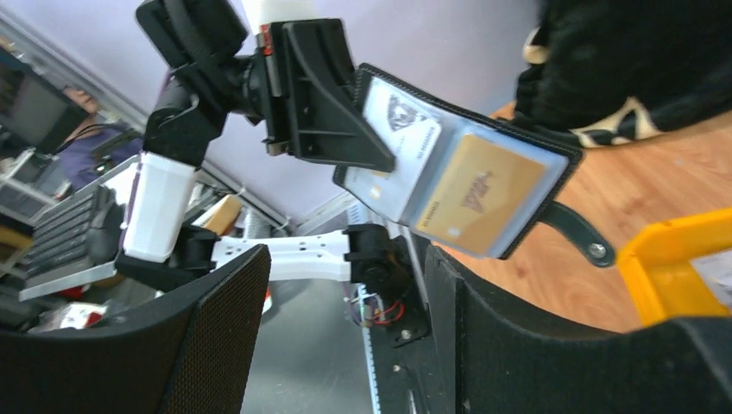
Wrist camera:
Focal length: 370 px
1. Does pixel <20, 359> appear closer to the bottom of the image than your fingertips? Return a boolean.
true
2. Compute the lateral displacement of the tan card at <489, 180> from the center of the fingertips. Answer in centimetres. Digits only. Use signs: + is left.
-8.5
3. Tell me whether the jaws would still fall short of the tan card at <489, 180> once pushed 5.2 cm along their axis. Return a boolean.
true
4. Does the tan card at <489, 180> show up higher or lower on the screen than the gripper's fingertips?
higher
